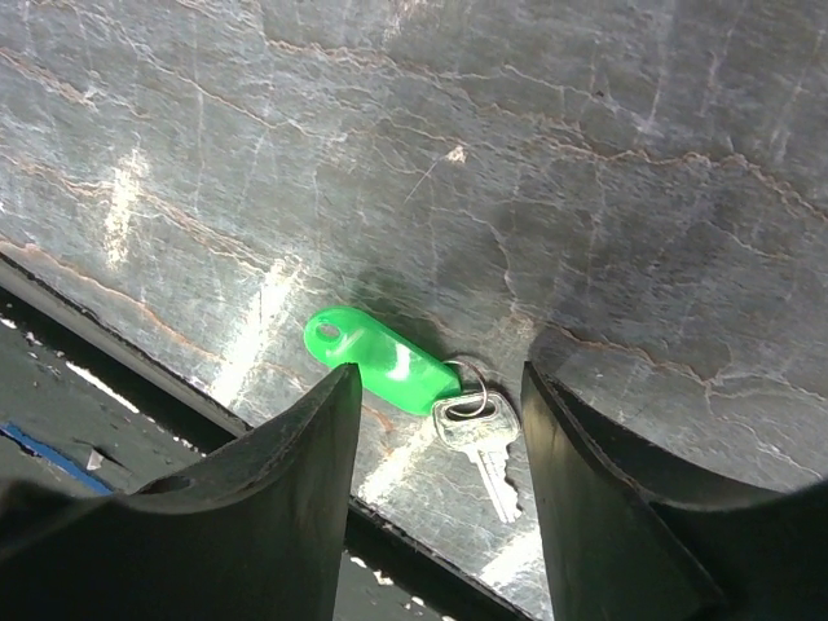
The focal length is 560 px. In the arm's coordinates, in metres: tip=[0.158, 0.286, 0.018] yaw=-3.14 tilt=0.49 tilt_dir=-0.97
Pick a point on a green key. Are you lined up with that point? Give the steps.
Green key: at (348, 337)
Spot straight below the gripper: (446, 366)
Offset right in the image ~ -0.026 m
Offset up in the image ~ 0.008 m
Image right, in the arm's axes = (cos(yaw), sin(yaw)) = (cos(-3.14), sin(-3.14)) = (-1.000, -0.002)
Image up, in the arm's axes = (-sin(yaw), cos(yaw)) = (0.002, -1.000)
Move = offset right * image right + offset up * image up = -0.026 * (-1.000, -0.002) + 0.008 * (0.002, -1.000) = (0.026, -0.008) m
Target = tip + move = (0.158, 0.286) + (0.026, -0.008) = (0.184, 0.278) m
Length of the move = sqrt(0.026**2 + (-0.008)**2) = 0.027 m
Lined up (within 0.02 m)? 0.027 >= 0.02, so no
